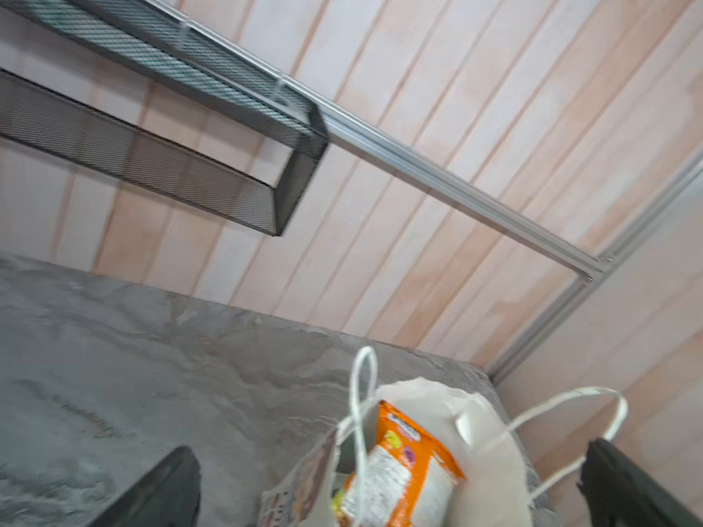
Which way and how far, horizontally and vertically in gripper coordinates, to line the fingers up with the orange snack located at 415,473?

Go 22 millimeters right and 272 millimeters down.

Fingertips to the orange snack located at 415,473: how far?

Around 325 millimeters, I'd say.

